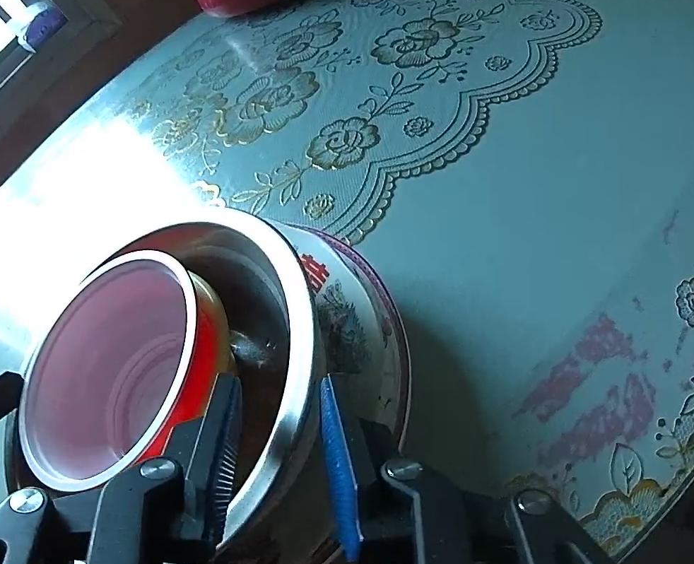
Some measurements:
spatial distance the surface at x=497, y=168 to the surface at x=376, y=1: 33.1 centimeters
the surface at x=386, y=169 z-depth: 27.9 centimeters
the surface at x=607, y=142 / the surface at x=420, y=390 distance: 18.8 centimeters
true distance the surface at x=330, y=283 to the surface at x=560, y=168: 15.6 centimeters
the surface at x=497, y=168 camera distance: 24.6 centimeters
the surface at x=607, y=142 camera distance: 22.5 centimeters
farther from viewpoint the surface at x=420, y=390 vs the surface at x=560, y=168: the surface at x=560, y=168
